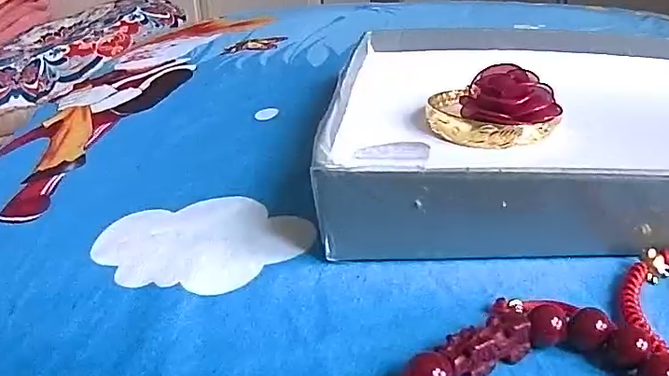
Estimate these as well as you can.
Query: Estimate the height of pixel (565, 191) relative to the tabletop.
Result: 0.025m
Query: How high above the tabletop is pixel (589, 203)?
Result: 0.021m
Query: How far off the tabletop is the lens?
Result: 0.110m
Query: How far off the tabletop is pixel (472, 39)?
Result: 0.024m
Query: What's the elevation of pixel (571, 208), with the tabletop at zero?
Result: 0.019m
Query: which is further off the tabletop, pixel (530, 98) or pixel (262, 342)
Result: Pixel (530, 98)
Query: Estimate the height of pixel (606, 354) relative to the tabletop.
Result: 0.000m
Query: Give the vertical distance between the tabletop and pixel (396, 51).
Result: 0.019m
